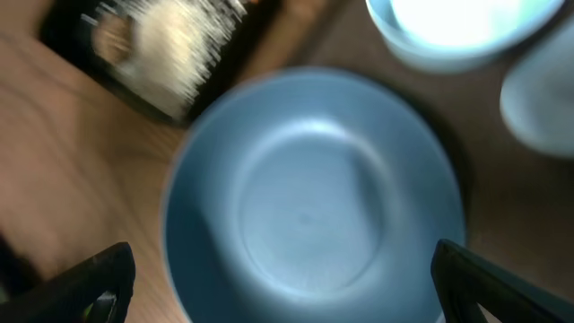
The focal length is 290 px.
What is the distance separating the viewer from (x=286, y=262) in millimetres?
232

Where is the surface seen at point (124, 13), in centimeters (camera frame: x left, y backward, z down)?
(19.6, -35.3, -17.9)

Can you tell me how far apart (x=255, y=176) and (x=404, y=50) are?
15.2 cm

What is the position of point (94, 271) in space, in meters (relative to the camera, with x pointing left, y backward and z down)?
(0.049, -0.075, 0.029)

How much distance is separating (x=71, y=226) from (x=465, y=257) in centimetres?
37.7

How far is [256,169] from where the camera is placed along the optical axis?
253 mm

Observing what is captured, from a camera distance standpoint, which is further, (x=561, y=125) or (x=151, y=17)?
(x=151, y=17)

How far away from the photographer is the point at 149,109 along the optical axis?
31.0 cm

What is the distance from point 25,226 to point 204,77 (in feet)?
0.931

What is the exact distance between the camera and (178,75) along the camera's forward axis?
30.6cm

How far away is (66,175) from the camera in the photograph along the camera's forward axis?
1.108ft

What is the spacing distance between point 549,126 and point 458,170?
0.062 metres

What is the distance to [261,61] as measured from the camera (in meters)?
0.281

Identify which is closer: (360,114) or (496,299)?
(496,299)

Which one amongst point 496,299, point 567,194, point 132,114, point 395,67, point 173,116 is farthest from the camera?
point 132,114

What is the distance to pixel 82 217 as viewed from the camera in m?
0.318

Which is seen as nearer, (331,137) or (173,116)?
(331,137)

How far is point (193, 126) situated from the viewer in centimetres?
29.2

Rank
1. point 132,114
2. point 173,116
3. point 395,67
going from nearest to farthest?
point 395,67 → point 173,116 → point 132,114

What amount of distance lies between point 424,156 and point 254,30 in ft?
0.619

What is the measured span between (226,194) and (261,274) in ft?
0.239

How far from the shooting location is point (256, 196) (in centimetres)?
25.1

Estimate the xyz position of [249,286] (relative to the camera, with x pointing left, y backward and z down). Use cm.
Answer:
(2.8, -23.6, 10.3)
